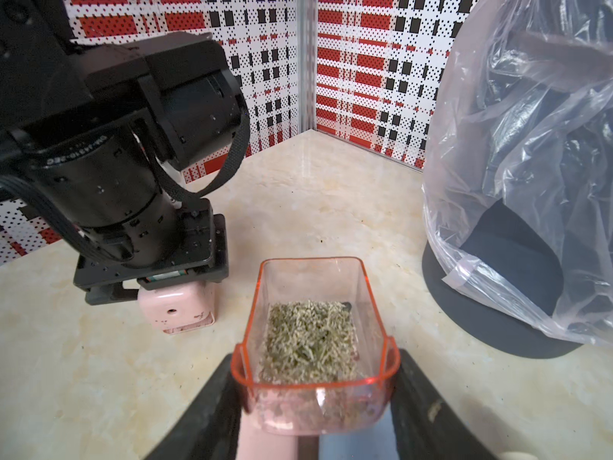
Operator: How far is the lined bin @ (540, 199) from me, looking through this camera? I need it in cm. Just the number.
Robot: 16.6
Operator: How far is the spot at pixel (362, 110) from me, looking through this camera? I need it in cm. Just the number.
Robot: 64.3
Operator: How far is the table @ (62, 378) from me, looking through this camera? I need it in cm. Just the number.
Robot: 26.7
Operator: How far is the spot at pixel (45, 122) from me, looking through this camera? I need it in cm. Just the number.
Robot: 12.2
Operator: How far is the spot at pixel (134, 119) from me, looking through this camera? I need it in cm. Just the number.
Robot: 15.1
